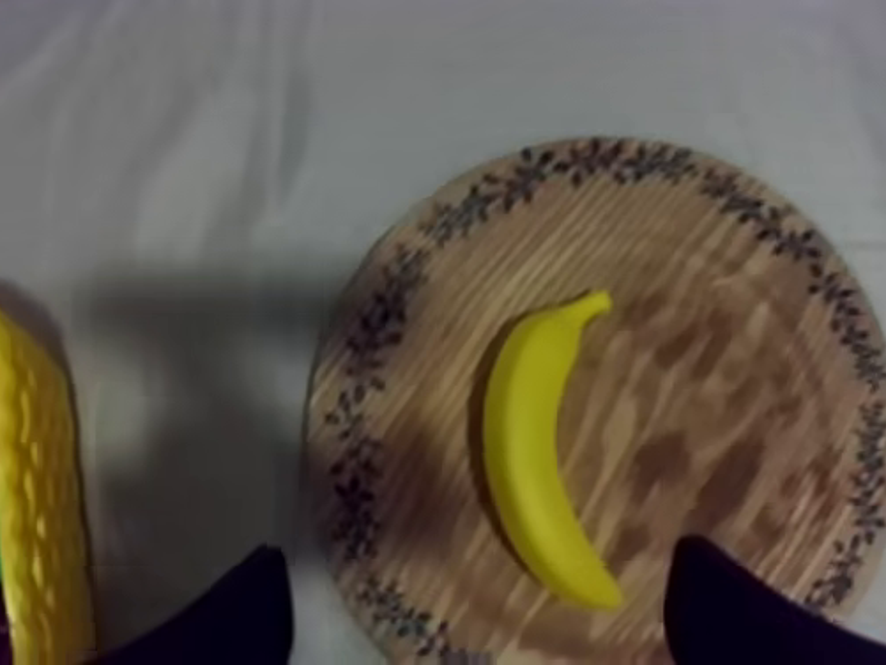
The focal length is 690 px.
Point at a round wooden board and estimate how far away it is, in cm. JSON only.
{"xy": [722, 443], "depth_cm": 36.1}
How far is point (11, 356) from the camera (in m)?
0.246
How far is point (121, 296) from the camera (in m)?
0.353
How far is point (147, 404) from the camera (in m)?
0.348
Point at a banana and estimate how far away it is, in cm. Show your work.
Position in the image: (534, 451)
Endpoints: (544, 308), (555, 594)
Size in pixels = √((555 - 544)² + (594 - 308)²) = 286 px
Physical size ≈ 14.6 cm
Depth = focal length · physical size / size in pixels = 690 · 14.6 / 286 = 35.2 cm
